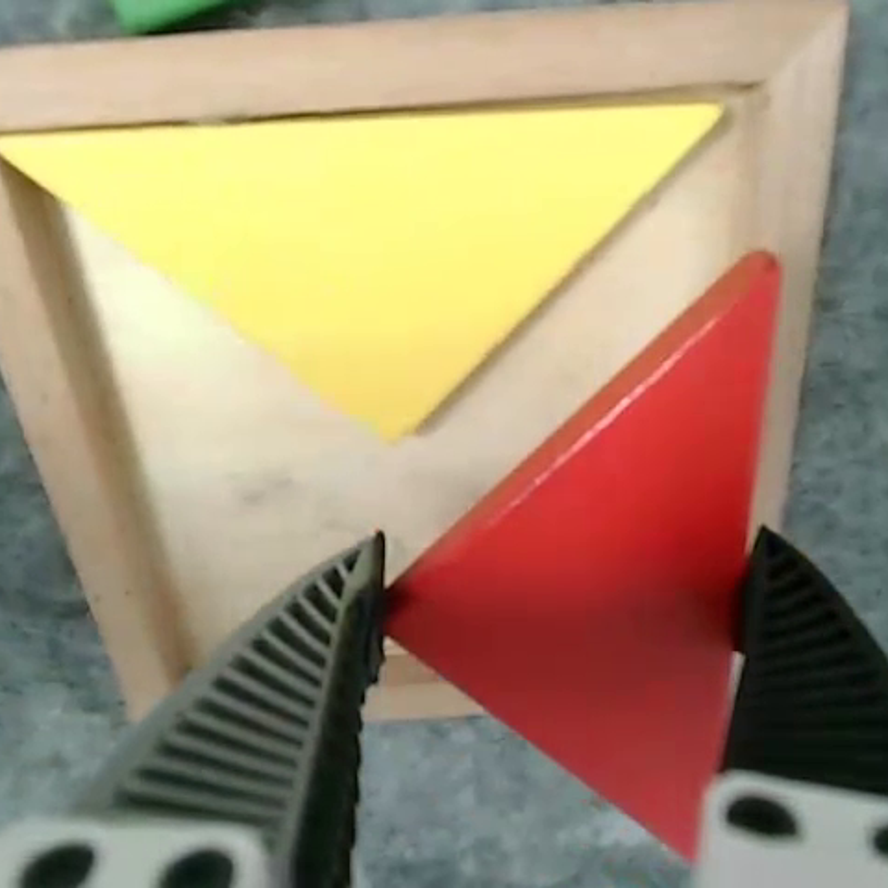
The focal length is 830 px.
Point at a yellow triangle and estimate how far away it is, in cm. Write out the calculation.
Position in the image: (369, 222)
Edge pixels: (358, 116), (373, 428)
Span in the image = √((373 - 358)² + (428 - 116)²) = 312 px
Actual span ≈ 4.8 cm
Depth = focal length × actual span / span in the image = 830 × 4.8 / 312 = 12.8 cm
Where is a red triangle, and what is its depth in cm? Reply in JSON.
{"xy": [609, 629], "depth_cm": 12.2}
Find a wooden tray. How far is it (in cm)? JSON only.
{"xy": [10, 296], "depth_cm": 12.3}
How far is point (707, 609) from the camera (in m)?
0.12
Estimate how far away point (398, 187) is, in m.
0.12
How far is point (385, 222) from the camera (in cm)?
12.2
